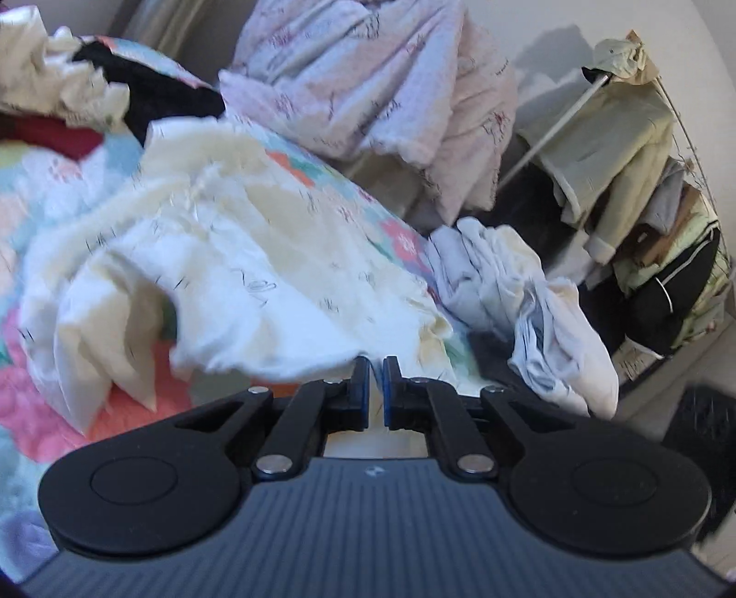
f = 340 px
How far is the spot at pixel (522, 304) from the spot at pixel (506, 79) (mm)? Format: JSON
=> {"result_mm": 711}
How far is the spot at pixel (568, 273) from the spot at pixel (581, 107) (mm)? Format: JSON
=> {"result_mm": 655}
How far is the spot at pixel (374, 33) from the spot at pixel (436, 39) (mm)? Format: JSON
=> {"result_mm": 158}
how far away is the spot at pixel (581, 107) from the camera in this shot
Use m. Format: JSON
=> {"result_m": 0.958}
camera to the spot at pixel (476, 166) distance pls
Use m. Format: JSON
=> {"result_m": 0.933}
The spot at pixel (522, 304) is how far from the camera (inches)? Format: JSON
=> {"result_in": 23.4}
